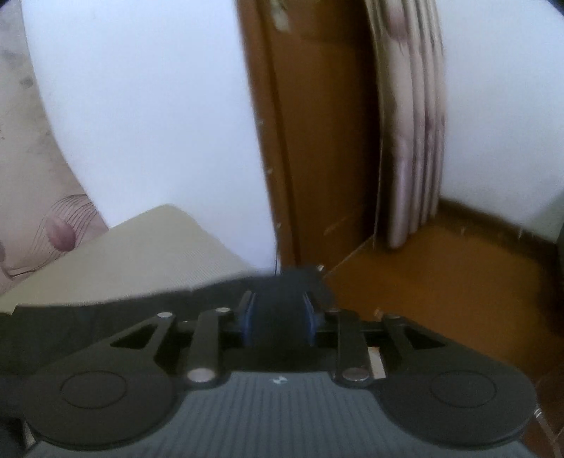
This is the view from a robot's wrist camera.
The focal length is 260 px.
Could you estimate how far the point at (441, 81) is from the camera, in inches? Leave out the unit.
27.7

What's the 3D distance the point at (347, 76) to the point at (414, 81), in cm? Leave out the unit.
21.8

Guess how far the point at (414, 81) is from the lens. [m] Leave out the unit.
0.634

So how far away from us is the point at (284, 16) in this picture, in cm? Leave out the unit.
46.2

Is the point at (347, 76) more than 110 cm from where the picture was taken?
Nope

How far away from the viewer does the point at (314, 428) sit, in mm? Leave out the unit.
40

